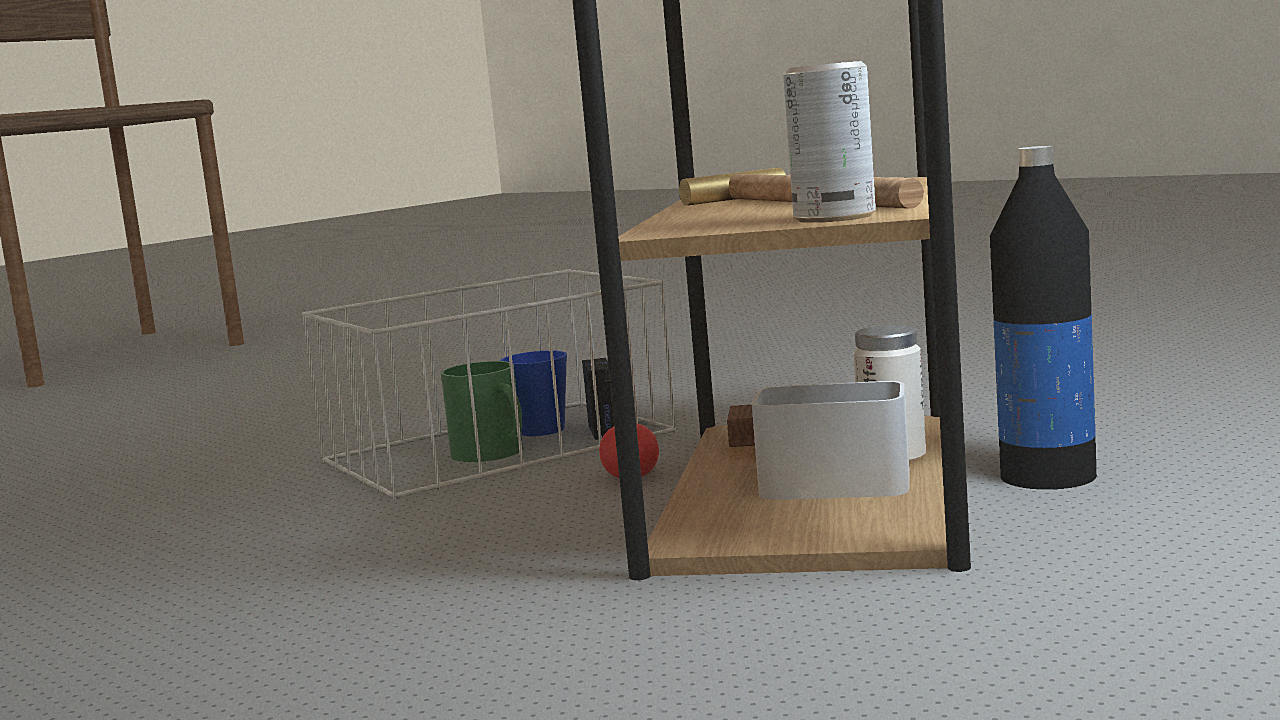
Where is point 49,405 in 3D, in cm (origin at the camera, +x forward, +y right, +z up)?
(217.7, -93.1, -7.2)

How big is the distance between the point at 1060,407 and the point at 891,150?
3.921m

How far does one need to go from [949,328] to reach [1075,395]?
26.9cm

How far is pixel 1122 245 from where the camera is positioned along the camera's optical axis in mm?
2850

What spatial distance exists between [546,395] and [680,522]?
0.463 meters

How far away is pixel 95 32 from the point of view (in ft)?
9.108

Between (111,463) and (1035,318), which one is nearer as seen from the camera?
(1035,318)

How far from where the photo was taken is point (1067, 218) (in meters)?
1.238

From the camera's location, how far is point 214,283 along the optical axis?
378.2 cm

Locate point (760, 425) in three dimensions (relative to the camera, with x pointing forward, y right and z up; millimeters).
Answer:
(1261, 110, -60)

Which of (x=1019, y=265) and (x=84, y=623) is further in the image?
(x=1019, y=265)

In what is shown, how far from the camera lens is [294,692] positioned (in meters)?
0.974

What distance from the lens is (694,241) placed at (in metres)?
1.080

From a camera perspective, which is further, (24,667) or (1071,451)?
(1071,451)

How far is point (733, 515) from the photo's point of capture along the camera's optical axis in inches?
48.58

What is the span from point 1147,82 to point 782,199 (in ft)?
11.239

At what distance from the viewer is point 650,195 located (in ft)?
18.405
